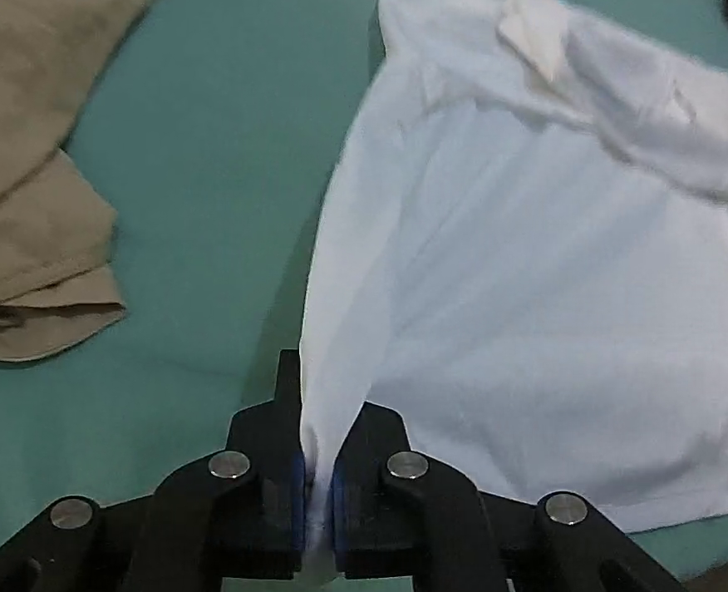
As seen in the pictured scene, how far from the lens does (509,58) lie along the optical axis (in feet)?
0.997

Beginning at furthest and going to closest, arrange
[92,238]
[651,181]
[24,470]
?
1. [651,181]
2. [92,238]
3. [24,470]

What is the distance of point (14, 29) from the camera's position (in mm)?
176

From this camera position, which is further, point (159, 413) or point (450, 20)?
point (450, 20)

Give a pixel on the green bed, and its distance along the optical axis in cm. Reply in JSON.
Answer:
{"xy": [237, 20], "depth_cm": 30.1}

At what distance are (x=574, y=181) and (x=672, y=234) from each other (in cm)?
8.2

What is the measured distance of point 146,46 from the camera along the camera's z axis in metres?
0.271

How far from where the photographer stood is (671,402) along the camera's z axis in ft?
0.724

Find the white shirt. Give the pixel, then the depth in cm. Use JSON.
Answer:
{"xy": [570, 283], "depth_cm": 23.7}

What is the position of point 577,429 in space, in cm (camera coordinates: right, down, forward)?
(9.2, 5.9, 20.3)

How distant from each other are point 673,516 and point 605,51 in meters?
0.308

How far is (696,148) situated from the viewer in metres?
0.320

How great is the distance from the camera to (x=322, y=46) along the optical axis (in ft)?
1.001

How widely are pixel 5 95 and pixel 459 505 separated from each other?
227mm

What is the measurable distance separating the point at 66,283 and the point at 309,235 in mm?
110

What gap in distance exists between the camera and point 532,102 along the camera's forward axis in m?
0.285

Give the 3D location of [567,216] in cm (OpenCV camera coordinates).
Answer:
(10.9, -3.9, 25.7)

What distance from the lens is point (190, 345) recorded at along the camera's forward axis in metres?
0.196

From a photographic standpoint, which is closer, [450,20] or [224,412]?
[224,412]
